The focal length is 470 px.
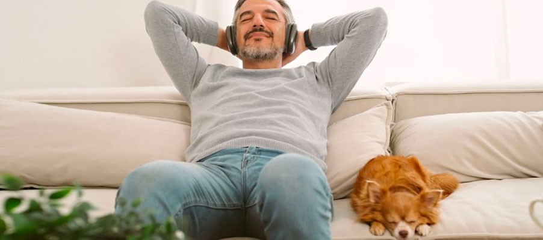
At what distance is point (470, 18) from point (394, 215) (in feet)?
4.77

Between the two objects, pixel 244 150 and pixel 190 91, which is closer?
pixel 244 150

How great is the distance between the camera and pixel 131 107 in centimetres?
189

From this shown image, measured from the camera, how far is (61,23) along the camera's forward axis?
234cm

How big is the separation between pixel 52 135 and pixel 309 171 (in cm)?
98

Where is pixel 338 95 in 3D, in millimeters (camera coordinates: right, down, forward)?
(253, -94, 1803)

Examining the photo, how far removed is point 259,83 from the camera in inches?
69.7

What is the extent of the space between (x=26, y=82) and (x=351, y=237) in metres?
1.84

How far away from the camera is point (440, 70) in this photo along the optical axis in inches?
95.2

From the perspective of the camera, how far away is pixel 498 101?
196 centimetres

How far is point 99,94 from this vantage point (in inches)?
75.2

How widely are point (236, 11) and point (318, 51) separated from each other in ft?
1.75

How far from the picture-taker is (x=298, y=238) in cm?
105

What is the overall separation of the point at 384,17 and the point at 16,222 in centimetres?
164

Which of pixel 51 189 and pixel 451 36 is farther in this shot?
pixel 451 36

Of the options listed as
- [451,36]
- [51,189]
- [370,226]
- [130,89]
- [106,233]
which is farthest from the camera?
[451,36]

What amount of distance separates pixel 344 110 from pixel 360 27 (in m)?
0.33

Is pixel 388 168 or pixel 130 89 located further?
pixel 130 89

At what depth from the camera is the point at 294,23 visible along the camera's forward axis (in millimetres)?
2035

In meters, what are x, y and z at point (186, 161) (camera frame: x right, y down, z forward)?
(-0.30, 0.15, 1.69)

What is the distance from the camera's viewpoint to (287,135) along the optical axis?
1.52 metres

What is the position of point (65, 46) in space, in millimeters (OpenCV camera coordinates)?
(-1022, -367, 2350)

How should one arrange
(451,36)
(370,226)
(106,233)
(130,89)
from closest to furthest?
(106,233), (370,226), (130,89), (451,36)
